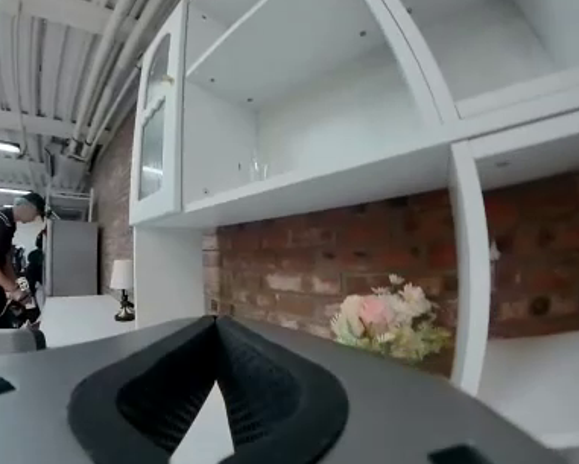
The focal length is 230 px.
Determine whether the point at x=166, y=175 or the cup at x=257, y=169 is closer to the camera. the point at x=166, y=175
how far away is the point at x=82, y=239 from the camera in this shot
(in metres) roughly 1.827 metres
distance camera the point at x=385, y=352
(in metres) roughly 0.333 metres
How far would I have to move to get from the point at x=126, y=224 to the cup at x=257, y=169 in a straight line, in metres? roughly 1.507 metres
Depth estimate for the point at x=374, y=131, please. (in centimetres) roughly 43.7 centimetres
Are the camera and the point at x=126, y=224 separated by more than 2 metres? nope
